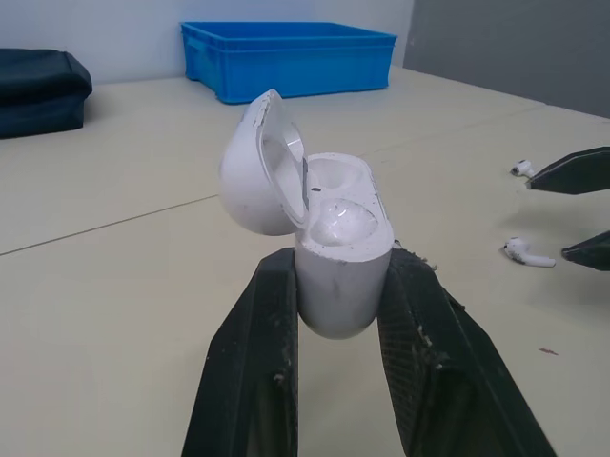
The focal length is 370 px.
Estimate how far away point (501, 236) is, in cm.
27.4
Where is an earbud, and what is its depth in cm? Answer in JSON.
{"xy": [516, 248], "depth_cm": 24.6}
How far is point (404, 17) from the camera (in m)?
0.92
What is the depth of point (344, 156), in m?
0.10
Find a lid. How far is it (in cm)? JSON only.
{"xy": [278, 213], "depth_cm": 7.4}
